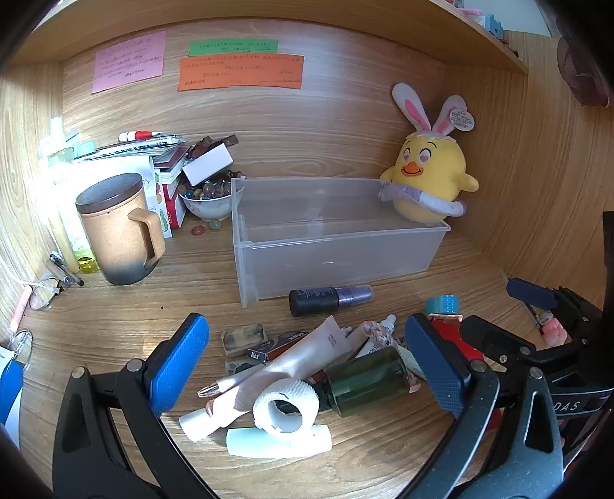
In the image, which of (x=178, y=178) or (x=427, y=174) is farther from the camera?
(x=427, y=174)

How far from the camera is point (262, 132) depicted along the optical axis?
14.41 inches

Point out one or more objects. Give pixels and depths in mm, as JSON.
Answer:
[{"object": "green bottle", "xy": [366, 380], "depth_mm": 134}]

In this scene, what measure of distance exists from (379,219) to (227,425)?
38.1cm

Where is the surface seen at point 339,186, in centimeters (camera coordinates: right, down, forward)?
(5.1, -9.6, 35.6)

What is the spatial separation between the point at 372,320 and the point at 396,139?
0.39 metres

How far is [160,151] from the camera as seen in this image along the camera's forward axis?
0.756 ft

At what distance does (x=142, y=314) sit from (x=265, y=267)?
0.481ft

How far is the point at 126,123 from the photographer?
27.2 centimetres

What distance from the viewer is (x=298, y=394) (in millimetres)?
121

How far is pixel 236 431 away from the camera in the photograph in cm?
12.1

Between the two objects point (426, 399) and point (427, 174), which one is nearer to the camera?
point (426, 399)

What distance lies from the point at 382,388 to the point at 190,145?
42.0cm

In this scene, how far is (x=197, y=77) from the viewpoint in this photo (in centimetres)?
27.5

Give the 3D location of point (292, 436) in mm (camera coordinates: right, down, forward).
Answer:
(-9, 115, 110)

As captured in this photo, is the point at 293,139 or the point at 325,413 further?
the point at 293,139

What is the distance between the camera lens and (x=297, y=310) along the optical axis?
0.21 meters

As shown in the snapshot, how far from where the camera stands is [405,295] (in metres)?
0.26
